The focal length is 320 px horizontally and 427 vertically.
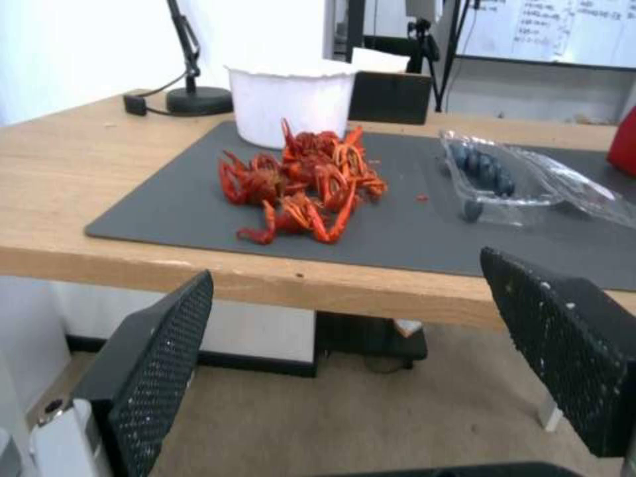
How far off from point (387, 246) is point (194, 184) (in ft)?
0.797

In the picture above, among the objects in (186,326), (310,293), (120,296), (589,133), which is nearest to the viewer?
(186,326)

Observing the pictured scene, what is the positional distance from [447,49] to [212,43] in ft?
6.204

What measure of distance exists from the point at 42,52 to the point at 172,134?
0.628 meters

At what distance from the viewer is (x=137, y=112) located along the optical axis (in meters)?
0.659

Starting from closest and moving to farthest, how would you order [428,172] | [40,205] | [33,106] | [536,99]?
[40,205]
[428,172]
[33,106]
[536,99]

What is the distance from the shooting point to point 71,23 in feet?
2.744

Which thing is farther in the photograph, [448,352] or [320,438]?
[448,352]

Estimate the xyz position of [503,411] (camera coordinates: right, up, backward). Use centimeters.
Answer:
(65.7, -45.0, -113.0)

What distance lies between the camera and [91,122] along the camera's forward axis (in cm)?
60.2

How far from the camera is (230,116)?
68.7cm

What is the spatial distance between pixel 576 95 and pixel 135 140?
329.0 cm

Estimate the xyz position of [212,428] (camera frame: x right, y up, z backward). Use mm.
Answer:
(-343, -457, -1039)

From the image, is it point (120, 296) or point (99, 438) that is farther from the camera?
point (120, 296)

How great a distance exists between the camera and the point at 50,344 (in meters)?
1.148

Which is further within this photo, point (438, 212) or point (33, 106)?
point (33, 106)

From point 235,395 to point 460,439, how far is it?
2.504ft

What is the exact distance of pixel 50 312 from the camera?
1143 millimetres

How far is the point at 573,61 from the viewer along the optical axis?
2267 millimetres

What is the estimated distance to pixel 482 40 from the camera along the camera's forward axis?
2264mm

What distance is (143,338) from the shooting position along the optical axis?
7.9cm

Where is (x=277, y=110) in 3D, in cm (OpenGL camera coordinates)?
(-6.1, 14.6, -47.9)

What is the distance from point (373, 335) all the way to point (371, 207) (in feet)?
3.149
